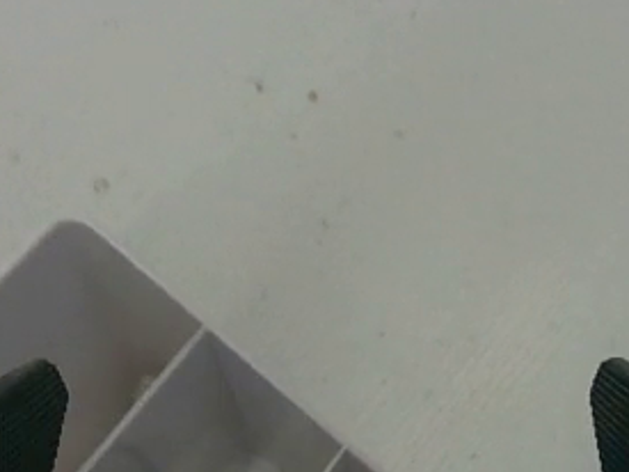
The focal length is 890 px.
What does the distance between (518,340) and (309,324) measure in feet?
0.291

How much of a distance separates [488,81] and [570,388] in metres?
0.158

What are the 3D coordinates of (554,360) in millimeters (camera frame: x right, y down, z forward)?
(101, 52, 367)

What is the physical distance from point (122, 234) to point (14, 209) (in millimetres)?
53

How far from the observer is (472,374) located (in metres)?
0.366

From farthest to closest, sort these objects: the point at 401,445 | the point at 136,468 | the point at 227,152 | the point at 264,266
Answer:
the point at 227,152 → the point at 264,266 → the point at 401,445 → the point at 136,468

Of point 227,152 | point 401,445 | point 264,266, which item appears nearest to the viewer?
point 401,445

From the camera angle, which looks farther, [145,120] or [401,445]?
[145,120]

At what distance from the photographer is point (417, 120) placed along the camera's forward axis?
1.401 ft

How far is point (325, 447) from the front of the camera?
10.98 inches

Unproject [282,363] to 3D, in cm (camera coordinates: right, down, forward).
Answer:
(-1.3, 5.3, 37.3)

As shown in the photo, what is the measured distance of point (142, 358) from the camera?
30.8 centimetres

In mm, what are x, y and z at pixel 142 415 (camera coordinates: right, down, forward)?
(-48, 51, 254)

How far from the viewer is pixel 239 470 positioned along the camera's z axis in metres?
0.348

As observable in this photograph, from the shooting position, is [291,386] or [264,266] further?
[264,266]

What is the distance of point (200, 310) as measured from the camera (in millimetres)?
387

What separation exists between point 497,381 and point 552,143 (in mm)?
122

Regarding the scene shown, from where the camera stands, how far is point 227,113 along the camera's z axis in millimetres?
435

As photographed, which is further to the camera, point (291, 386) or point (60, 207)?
point (60, 207)

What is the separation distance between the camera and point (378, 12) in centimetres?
45.9

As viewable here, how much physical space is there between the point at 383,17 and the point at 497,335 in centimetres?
18.0

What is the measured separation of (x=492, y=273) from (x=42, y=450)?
272 millimetres

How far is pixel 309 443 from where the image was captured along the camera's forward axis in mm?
289
